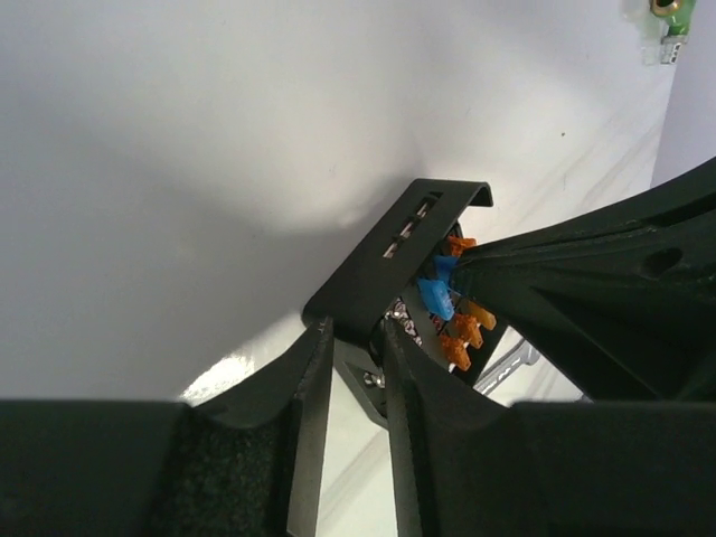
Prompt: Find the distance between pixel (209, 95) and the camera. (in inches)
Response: 4.6 inches

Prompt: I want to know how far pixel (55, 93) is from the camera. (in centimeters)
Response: 9.3 centimeters

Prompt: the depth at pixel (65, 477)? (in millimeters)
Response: 36 millimeters

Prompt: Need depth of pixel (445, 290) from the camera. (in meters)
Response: 0.168 meters

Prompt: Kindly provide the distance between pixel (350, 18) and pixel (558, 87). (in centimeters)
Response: 20.1 centimeters

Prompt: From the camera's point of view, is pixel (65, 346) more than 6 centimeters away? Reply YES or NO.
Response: YES

